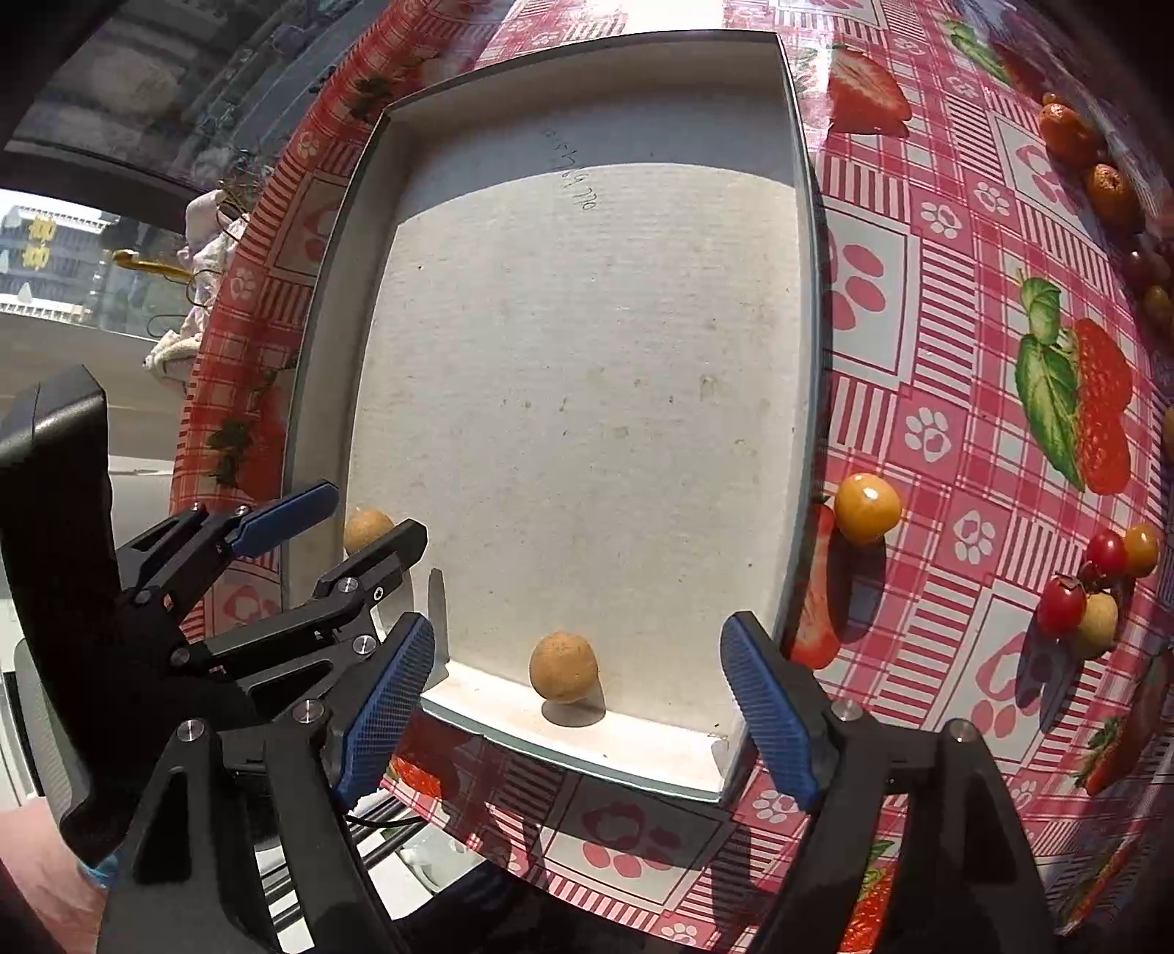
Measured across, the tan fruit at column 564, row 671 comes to 0.02 metres.
